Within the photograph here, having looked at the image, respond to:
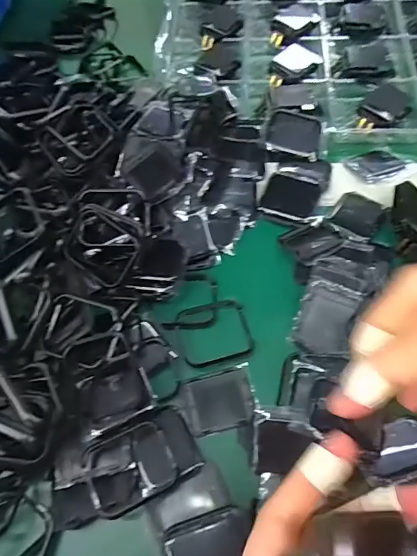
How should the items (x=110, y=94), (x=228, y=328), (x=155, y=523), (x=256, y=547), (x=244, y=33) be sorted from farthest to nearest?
(x=244, y=33) → (x=110, y=94) → (x=228, y=328) → (x=155, y=523) → (x=256, y=547)

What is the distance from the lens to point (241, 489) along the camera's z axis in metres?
0.218

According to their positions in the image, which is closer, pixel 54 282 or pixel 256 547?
pixel 256 547

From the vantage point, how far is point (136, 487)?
0.222 meters

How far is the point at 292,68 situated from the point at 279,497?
13.47 inches

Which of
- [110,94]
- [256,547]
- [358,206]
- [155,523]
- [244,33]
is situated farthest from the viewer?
[244,33]

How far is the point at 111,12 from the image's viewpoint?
17.24 inches

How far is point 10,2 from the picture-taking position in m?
0.435

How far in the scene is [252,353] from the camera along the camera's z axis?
0.261 meters

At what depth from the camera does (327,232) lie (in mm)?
290

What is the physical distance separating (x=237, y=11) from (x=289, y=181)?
22.5 cm

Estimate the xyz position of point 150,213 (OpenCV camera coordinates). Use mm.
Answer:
(-37, -41, 271)

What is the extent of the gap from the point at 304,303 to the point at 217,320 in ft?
0.178

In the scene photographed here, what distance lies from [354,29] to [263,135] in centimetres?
16.6

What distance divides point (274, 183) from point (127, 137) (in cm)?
10.7

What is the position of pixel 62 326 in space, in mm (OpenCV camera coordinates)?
(-85, 28, 250)

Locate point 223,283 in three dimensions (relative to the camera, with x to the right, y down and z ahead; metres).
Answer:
(0.010, 0.004, 0.285)

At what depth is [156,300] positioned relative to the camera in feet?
0.886

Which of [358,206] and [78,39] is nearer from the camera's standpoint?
[358,206]

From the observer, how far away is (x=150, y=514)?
0.735 ft

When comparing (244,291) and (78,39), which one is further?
(78,39)

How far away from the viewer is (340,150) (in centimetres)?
33.8

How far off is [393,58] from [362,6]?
80 millimetres
